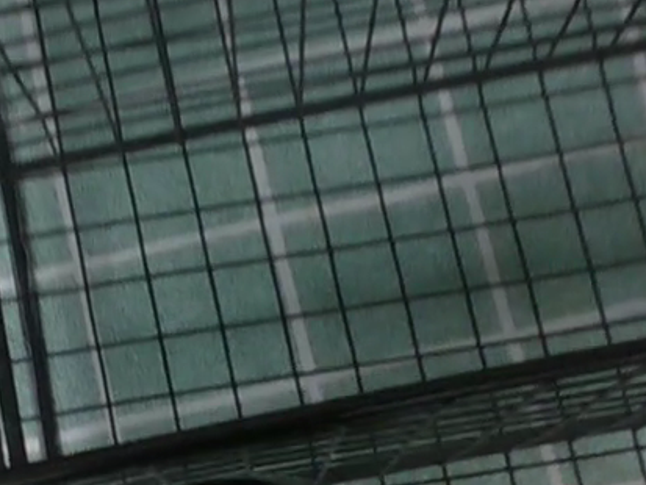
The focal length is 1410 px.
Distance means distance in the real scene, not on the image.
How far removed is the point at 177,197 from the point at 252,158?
0.067ft

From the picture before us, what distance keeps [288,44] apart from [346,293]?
6.4 cm

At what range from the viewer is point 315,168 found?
0.341m

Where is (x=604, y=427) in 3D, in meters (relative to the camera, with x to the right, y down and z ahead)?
(0.063, 0.042, 0.326)

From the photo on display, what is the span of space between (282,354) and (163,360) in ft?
0.092

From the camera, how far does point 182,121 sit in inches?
13.47

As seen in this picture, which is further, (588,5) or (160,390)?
(588,5)

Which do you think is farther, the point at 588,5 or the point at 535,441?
the point at 588,5

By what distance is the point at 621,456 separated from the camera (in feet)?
1.081

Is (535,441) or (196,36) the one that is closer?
(535,441)

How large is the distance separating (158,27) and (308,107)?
42 millimetres

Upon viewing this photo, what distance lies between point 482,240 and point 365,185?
31 millimetres

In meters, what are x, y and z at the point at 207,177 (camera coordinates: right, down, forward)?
(-0.028, -0.016, 0.339)

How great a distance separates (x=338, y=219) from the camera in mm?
340

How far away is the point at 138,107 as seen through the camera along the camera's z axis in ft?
1.124

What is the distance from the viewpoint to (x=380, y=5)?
1.156 ft

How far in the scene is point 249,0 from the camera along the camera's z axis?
35.1 cm

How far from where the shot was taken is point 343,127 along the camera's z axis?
0.344 metres

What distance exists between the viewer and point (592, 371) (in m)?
0.191

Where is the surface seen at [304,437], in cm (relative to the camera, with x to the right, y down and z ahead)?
(-0.2, 2.6, 18.8)

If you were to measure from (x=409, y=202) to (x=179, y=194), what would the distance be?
0.181 ft
